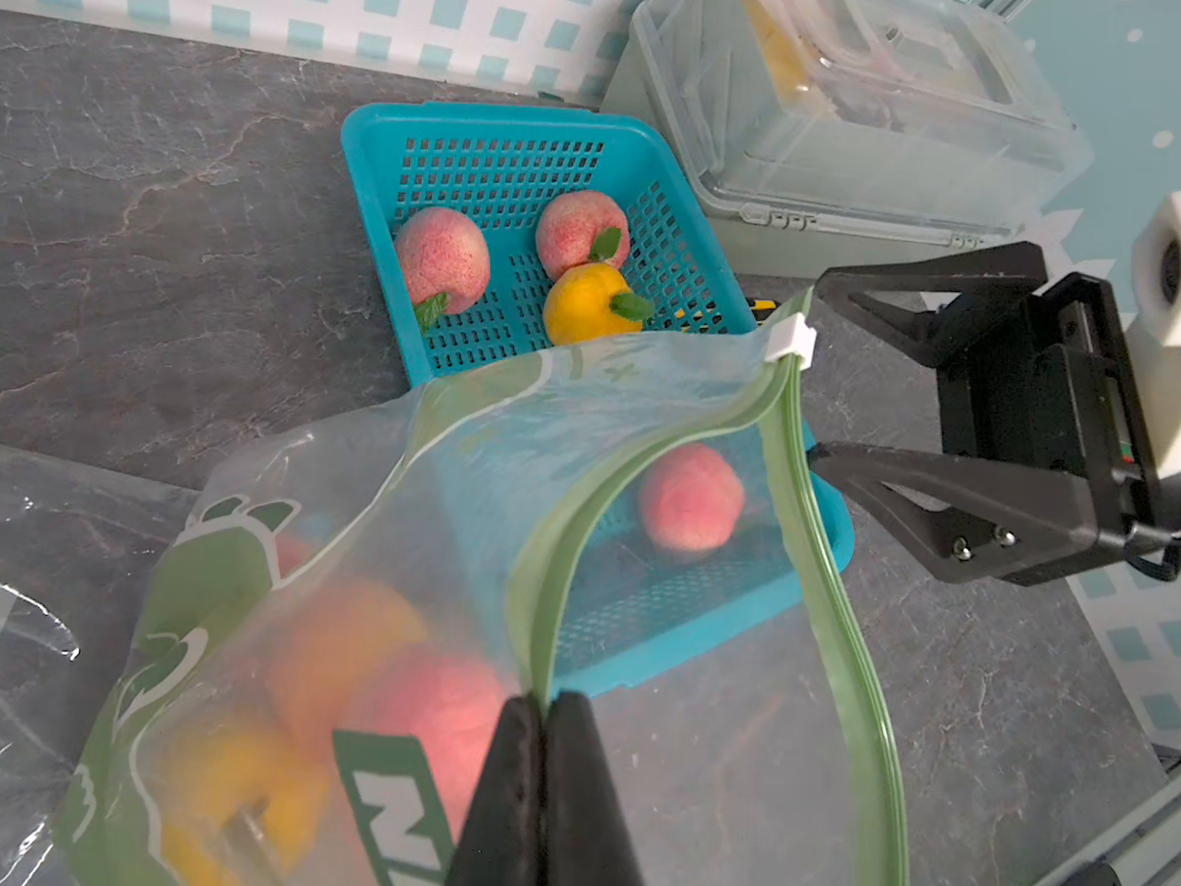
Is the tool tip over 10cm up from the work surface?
Yep
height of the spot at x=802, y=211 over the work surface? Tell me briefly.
Its height is 11.0cm.
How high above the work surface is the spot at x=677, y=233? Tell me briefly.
Its height is 7.9cm.
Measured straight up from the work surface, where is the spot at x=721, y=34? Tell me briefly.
Its height is 16.4cm.
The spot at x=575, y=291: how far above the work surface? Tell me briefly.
It's 5.6cm up.
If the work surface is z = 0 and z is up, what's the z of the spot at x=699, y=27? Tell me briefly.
Its height is 15.2cm.
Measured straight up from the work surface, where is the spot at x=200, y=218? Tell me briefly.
Its height is 0.0cm.
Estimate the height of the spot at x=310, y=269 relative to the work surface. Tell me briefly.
Its height is 0.0cm.
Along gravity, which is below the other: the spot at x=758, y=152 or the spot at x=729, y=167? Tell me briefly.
It's the spot at x=729, y=167.
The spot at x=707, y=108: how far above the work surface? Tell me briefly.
Its height is 13.0cm.
